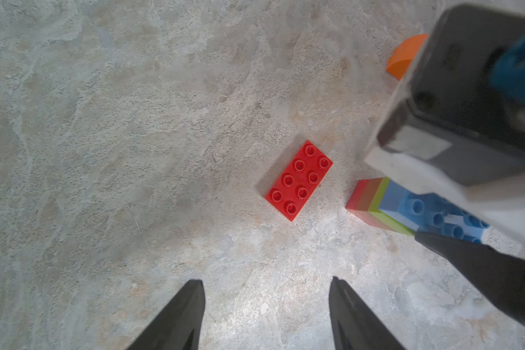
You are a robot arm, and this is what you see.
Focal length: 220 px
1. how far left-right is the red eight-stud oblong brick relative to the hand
0.026 m to the right
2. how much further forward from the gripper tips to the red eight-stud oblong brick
About 0.102 m
